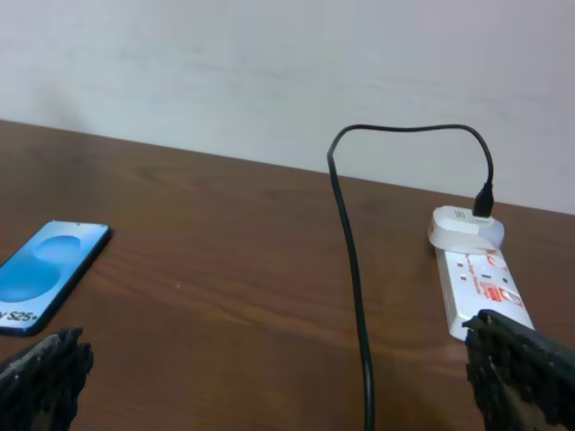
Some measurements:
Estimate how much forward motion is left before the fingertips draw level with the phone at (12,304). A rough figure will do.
approx. 19 centimeters
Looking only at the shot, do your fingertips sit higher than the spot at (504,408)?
yes
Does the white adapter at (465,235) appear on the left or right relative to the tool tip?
right
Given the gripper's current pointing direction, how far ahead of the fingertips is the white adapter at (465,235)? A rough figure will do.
approx. 28 centimeters
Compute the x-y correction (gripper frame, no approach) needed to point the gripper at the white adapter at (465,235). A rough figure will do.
right by 20 centimeters and down by 11 centimeters
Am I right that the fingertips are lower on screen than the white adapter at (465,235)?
yes
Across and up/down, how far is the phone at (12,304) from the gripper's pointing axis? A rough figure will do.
left by 21 centimeters and down by 13 centimeters
